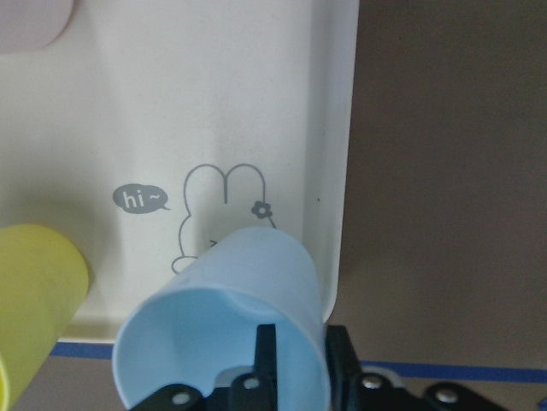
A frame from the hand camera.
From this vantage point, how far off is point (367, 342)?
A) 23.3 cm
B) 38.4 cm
A
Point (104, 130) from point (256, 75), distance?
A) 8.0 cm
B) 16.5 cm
A
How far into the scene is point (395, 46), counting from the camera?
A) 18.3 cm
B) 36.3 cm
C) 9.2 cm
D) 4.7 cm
A
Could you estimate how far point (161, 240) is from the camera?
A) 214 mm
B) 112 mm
A
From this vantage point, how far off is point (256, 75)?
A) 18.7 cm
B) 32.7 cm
A
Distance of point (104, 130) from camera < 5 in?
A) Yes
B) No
B
